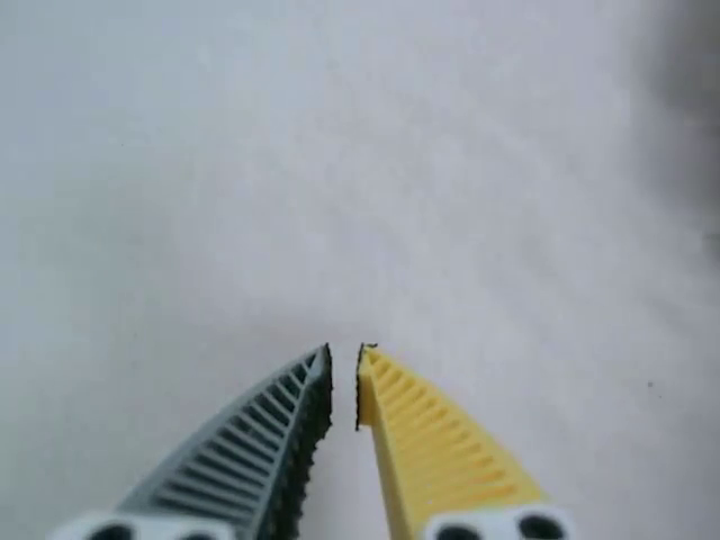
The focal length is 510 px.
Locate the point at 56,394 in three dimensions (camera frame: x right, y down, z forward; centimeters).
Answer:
(-10.2, 4.0, 17.2)

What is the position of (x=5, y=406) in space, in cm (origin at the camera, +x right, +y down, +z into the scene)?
(-11.9, 4.4, 17.0)

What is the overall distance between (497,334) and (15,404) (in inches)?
6.57

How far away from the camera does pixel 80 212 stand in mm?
202

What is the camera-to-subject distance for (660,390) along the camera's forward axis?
0.176 m

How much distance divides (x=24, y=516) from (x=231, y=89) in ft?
0.589

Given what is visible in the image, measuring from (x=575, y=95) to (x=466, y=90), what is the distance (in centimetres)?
4.7

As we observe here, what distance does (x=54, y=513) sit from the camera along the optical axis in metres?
0.160

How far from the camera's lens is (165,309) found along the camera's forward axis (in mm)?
186

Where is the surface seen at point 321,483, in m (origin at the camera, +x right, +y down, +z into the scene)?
(-0.012, 0.067, 0.164)

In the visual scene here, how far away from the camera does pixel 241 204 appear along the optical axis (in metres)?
0.205

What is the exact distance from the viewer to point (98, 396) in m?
0.172

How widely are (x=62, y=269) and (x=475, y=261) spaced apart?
0.155 meters

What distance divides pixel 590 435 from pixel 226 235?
14.9 centimetres

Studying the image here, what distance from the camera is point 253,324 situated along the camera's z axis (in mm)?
183

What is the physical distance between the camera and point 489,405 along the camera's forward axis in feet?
0.568

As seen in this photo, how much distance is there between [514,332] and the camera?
18.3 centimetres

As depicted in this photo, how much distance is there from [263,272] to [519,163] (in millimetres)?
113

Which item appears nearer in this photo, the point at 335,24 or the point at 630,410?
the point at 630,410
